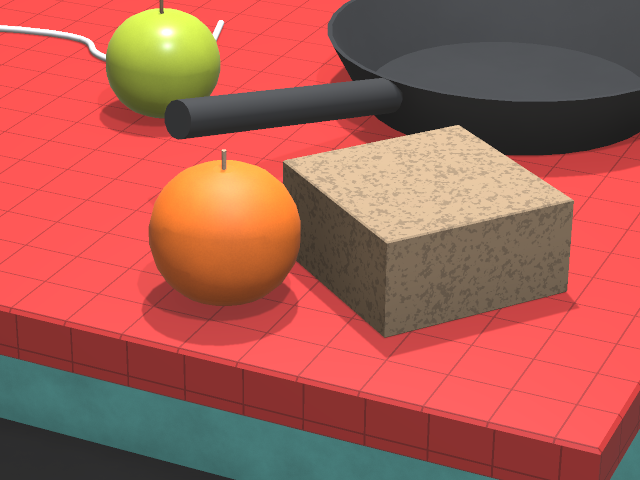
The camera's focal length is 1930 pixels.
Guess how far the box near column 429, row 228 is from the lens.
37.8 inches.
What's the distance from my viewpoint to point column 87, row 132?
That's 47.4 inches.
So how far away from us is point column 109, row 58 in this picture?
47.4 inches.
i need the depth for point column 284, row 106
I'd estimate 43.2 inches.
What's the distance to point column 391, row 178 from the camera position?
It's 39.9 inches away.
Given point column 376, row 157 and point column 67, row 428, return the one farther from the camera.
Probably point column 67, row 428.
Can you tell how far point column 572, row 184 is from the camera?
That's 44.9 inches.
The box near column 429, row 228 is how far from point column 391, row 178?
It comes to 2.5 inches.
